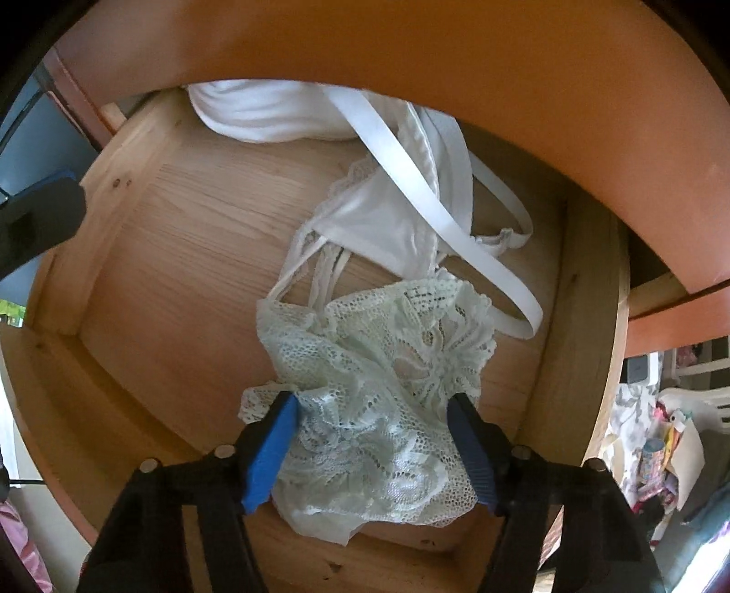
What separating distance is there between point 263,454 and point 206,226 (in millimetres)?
148

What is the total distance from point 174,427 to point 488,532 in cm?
19.5

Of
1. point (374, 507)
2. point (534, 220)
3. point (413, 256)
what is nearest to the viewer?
point (374, 507)

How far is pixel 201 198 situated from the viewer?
0.156m

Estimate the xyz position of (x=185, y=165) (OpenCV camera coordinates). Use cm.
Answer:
(-14.5, -12.1, 16.1)

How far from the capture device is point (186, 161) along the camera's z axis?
0.530ft

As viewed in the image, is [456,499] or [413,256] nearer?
[456,499]

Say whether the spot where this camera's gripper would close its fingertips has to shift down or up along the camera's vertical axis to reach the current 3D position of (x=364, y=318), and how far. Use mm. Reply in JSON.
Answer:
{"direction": "up", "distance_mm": 37}

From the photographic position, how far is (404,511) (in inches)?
3.72

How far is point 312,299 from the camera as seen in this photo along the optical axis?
14.6 centimetres

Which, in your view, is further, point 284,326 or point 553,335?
point 553,335

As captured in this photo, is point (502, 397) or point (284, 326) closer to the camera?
point (284, 326)

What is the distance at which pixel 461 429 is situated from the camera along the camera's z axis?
0.296 feet

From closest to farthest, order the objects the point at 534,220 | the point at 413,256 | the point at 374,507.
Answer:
the point at 374,507 < the point at 413,256 < the point at 534,220

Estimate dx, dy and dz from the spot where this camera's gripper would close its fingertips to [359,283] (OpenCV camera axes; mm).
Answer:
(-7, -56, 20)

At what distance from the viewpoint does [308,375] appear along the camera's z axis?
0.349ft

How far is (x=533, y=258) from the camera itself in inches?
5.99

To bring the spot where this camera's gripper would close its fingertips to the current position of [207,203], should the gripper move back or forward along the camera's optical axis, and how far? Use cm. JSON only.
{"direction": "forward", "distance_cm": 2.6}

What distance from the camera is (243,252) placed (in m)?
0.150

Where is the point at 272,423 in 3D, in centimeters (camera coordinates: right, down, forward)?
(-3.2, 3.4, 8.5)

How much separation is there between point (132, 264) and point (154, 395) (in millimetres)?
95

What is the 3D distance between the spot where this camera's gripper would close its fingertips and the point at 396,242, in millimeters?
77

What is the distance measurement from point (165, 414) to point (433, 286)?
0.170m

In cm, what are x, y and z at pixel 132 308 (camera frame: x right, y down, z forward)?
(-16.1, -0.8, 14.0)

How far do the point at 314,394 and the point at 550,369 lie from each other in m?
0.127

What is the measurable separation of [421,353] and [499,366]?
5.5cm

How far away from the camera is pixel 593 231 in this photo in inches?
4.84
